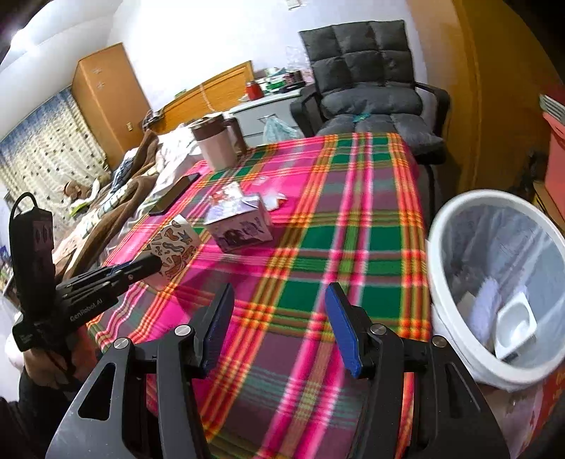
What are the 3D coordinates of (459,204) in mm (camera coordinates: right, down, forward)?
(217, -35, 189)

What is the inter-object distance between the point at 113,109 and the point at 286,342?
248.3 centimetres

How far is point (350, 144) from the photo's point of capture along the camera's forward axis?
0.395m

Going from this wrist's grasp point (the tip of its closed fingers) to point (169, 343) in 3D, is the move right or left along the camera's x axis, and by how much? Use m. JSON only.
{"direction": "left", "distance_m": 0.040}

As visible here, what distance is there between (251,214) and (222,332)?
16.4 cm

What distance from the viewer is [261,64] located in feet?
3.601

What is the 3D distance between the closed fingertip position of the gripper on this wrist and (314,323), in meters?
0.064

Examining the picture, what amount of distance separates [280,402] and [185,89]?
6.790ft

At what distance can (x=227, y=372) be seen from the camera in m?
0.157

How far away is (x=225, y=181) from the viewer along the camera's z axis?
0.447m

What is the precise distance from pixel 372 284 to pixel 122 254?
1.491 ft

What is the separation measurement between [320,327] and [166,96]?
2286 millimetres

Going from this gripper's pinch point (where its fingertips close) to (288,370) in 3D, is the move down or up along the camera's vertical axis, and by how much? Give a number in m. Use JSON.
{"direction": "down", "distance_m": 0.070}

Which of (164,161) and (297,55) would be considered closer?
(297,55)

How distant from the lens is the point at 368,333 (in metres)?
0.073

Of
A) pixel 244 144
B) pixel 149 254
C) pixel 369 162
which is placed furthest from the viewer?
pixel 244 144

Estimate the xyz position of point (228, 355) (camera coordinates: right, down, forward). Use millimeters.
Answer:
(-43, 108, 169)

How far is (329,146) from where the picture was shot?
41.6 cm

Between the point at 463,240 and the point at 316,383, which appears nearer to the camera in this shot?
the point at 316,383

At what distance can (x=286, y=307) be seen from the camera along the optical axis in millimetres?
191

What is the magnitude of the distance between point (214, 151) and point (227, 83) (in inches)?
45.11

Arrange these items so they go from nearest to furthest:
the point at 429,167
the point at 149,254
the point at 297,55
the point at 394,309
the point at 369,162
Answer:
the point at 394,309, the point at 149,254, the point at 369,162, the point at 429,167, the point at 297,55

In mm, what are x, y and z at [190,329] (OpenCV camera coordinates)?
(-33, 37, 73)

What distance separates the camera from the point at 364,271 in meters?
0.190

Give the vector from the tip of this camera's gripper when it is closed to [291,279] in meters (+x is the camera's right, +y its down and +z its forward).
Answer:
(0.014, 0.008, 0.083)

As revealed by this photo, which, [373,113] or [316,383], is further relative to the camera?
[373,113]

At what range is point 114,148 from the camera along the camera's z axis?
171.2 centimetres
